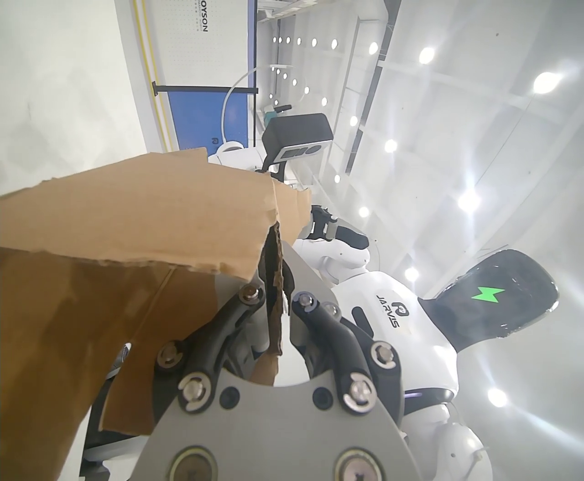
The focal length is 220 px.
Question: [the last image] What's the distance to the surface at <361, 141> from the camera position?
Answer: 5086 mm

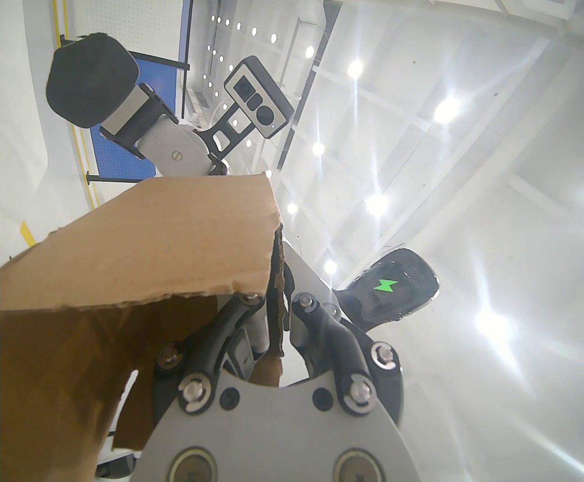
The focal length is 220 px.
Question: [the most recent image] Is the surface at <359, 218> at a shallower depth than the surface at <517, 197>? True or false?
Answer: false

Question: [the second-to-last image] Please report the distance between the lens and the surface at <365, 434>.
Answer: 49 mm

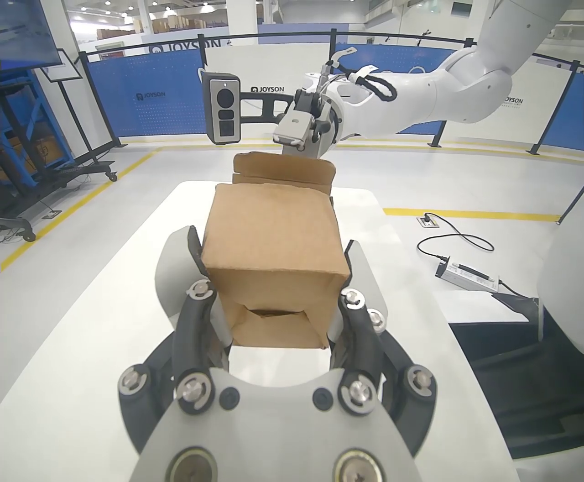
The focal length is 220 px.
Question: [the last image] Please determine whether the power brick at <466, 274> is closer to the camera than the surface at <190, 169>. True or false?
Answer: true

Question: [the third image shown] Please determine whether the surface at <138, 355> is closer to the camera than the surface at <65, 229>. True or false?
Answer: true

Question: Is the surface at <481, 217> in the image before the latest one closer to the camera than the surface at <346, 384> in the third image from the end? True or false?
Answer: false

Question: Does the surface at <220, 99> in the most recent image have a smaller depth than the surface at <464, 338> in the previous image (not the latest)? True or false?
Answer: true

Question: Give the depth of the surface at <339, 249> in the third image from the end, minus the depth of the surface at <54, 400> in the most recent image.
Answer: 362 mm

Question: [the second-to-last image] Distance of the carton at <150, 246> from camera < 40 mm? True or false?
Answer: false

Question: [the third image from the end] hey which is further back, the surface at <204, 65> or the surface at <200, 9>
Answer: the surface at <204, 65>

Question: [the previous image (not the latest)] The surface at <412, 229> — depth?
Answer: 3632 mm

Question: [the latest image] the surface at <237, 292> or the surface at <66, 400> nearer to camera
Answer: the surface at <237, 292>

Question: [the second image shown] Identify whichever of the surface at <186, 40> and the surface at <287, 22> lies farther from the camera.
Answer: the surface at <287, 22>

